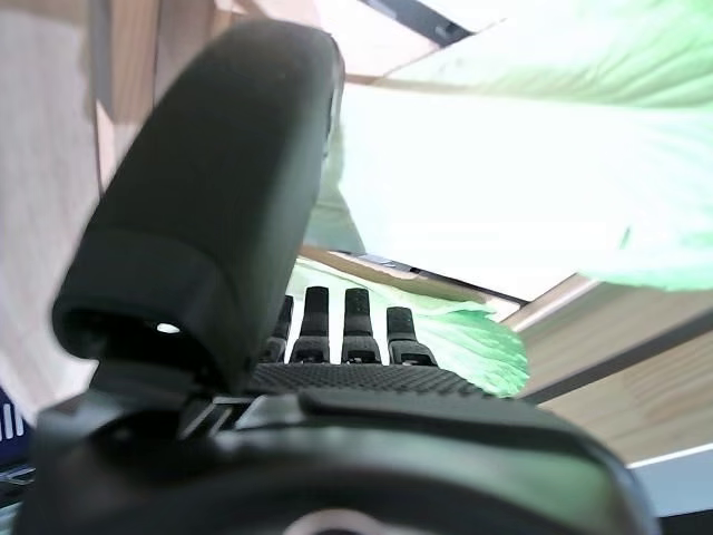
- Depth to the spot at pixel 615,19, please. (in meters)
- About 0.16 meters from the camera.
